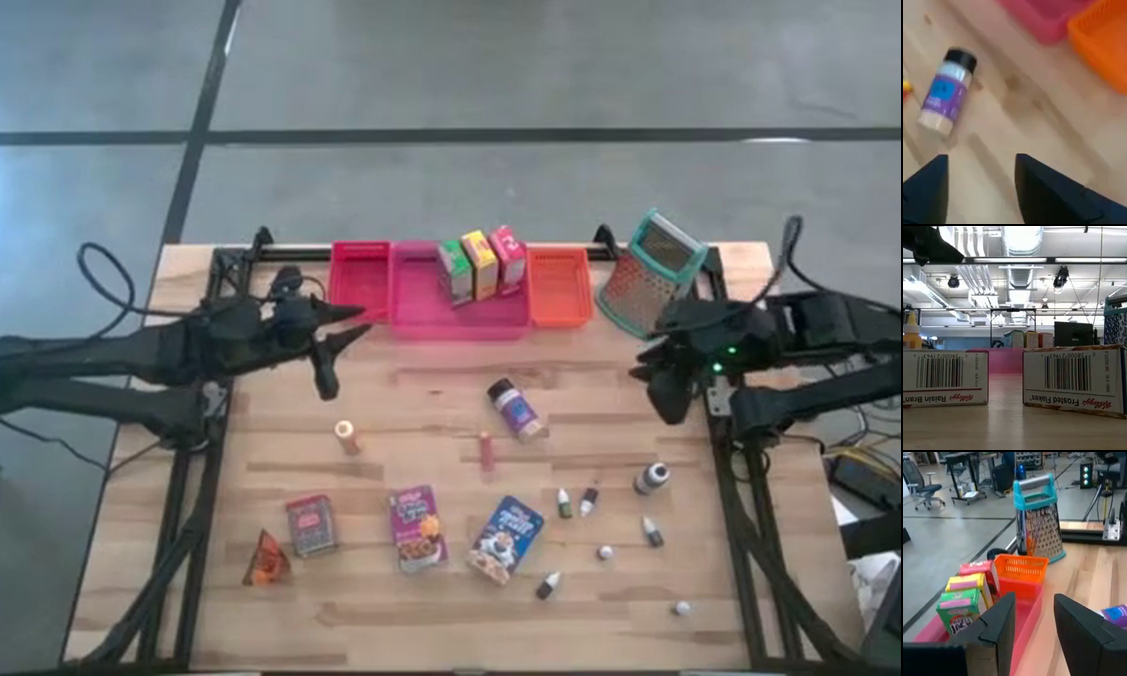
[INFO] the jar at (x=944, y=91) depth from viewpoint: 327mm
[INFO] the spot at (x=1061, y=221) distance from viewpoint: 71mm
[INFO] the spot at (x=1046, y=131) depth from viewpoint: 354mm
[INFO] Distance (the jar at (x=944, y=91), the spot at (x=1061, y=221)): 278mm
[INFO] the spot at (x=910, y=199) observed depth: 63mm
